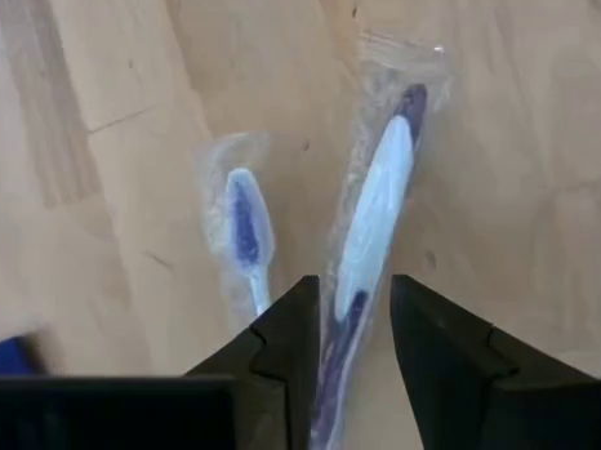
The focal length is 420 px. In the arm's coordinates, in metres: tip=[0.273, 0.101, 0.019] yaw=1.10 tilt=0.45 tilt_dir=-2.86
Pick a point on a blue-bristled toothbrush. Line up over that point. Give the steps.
Blue-bristled toothbrush: at (369, 237)
Going straight down, the gripper lands at: (360, 284)
Gap right in the image ≈ 0.002 m
Gap up in the image ≈ 0.013 m
Image right, in the arm's axes = (cos(yaw), sin(yaw)) = (cos(1.10), sin(1.10)) = (0.454, 0.891)
Image up, in the arm's axes = (-sin(yaw), cos(yaw)) = (-0.891, 0.454)
Move = gap right · image right + gap up · image up = 0.002 · (0.454, 0.891) + 0.013 · (-0.891, 0.454) = (-0.011, 0.008) m
Target = tip + move = (0.273, 0.101) + (-0.011, 0.008) = (0.262, 0.109) m
Distance to move = √((-0.011)² + 0.008²) = 0.014 m
Lined up before the move (within 0.02 m)? 0.014 < 0.02, so yes
